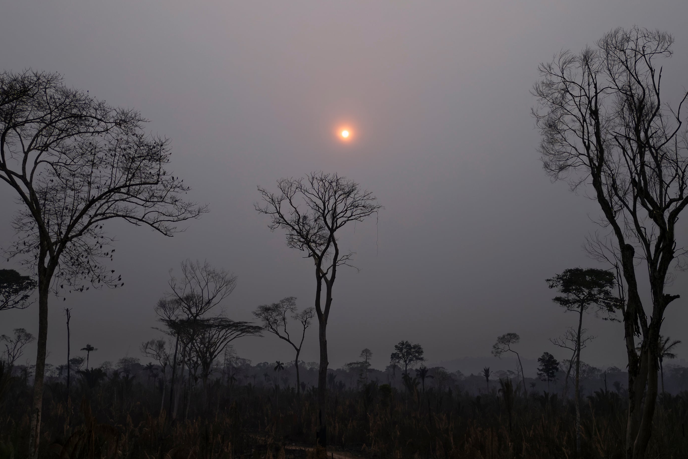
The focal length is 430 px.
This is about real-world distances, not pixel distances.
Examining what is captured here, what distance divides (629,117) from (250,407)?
3060 centimetres

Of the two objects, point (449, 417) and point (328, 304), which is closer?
point (328, 304)

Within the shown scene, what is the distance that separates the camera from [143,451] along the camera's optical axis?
13935mm

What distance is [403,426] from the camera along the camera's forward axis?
2254cm

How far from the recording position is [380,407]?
93.5 ft

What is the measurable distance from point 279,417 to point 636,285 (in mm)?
22637

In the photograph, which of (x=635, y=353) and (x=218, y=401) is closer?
(x=635, y=353)

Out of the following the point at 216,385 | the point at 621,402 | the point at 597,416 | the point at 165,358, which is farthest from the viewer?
the point at 165,358

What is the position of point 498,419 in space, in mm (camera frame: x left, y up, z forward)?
(-8719, -10745, 23713)

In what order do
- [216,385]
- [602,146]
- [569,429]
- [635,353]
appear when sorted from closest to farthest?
[635,353], [602,146], [569,429], [216,385]

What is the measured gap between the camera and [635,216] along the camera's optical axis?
9163 millimetres

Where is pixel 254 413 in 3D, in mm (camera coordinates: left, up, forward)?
(6260, -12841, 29522)

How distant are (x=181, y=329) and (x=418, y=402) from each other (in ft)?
52.1

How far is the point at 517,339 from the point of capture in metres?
49.7

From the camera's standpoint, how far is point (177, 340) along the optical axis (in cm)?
2932

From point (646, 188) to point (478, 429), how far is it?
13.0 m

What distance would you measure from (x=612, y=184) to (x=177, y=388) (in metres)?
42.3

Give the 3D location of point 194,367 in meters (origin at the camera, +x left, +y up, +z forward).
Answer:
(9.70, -8.98, 27.72)

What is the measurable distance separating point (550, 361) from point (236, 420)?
3251cm

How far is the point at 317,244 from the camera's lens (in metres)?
21.9

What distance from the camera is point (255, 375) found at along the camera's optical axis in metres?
63.5

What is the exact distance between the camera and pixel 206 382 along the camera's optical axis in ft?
89.3

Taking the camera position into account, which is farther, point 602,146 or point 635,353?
point 602,146
